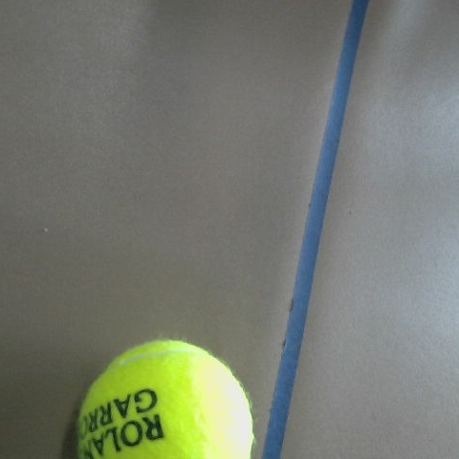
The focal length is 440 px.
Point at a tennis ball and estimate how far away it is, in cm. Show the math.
Pixel: (164, 402)
Edges: (84, 399), (248, 399)
Apparent size = 248 - 84 = 164 px
True size: about 6.3 cm
Depth = focal length * true size / apparent size = 440 * 6.3 / 164 = 16.9 cm
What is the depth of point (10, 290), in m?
0.200
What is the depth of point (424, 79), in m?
0.283
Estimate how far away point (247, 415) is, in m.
0.168
